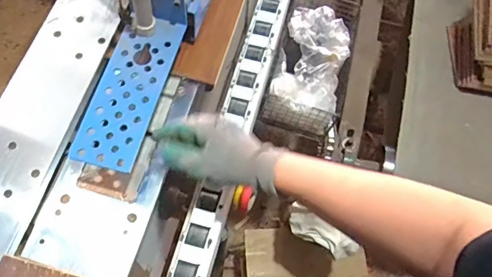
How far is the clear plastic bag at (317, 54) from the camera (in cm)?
71.7
